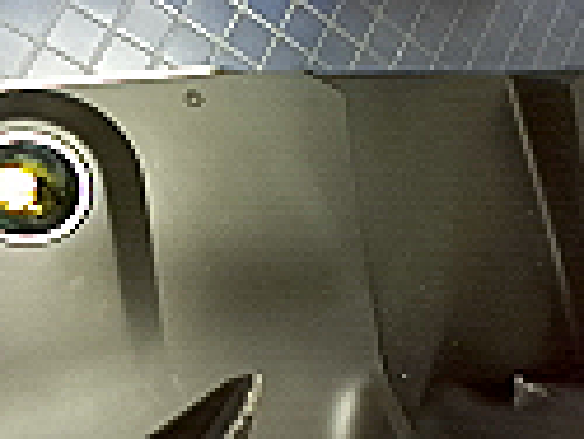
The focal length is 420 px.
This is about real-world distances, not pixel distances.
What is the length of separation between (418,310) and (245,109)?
0.594 ft

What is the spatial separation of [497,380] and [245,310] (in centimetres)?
20.8

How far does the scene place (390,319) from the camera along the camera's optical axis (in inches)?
11.28

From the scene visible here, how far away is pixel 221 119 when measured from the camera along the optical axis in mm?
244

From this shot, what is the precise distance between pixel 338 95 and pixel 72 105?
15.1 cm

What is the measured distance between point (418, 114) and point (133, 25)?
1.074 feet

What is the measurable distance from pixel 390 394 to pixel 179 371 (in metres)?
0.12

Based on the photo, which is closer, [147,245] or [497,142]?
[147,245]

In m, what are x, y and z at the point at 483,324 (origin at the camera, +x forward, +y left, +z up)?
(0.309, -0.145, -0.080)

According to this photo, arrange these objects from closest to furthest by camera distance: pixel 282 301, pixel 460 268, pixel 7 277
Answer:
pixel 7 277 < pixel 282 301 < pixel 460 268

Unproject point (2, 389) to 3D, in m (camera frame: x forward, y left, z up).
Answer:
(0.198, 0.136, -0.080)

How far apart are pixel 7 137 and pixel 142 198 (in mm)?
64

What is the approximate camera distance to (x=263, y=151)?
0.25 m

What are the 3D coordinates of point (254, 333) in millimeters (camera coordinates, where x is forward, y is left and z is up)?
(235, 21, -65)

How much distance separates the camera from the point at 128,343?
216 millimetres

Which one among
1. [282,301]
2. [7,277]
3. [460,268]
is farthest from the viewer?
[460,268]

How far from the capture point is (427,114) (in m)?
0.33

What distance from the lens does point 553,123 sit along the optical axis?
0.33 m

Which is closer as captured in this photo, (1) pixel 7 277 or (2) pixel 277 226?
(1) pixel 7 277

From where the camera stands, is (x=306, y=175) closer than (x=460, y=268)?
Yes

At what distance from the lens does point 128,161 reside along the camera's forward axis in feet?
0.73

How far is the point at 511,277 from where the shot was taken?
0.32 metres

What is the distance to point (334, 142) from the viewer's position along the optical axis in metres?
0.26
